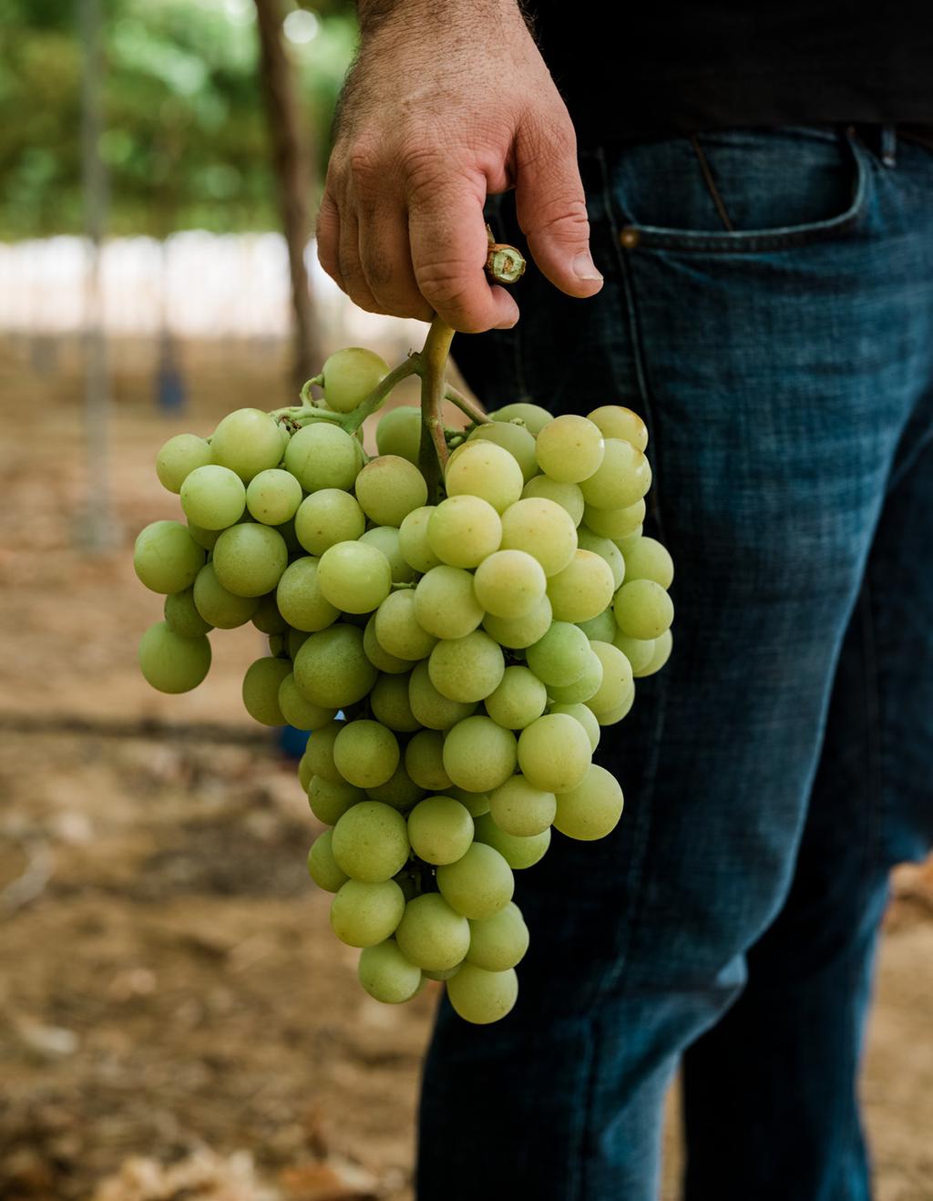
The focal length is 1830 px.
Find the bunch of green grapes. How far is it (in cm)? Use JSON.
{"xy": [424, 651], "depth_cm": 61.8}
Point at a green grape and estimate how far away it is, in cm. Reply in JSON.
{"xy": [554, 754], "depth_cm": 61.0}
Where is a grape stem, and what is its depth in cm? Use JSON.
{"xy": [433, 406], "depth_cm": 63.8}
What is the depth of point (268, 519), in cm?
63.8
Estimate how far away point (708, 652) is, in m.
0.80
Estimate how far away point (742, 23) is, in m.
0.78
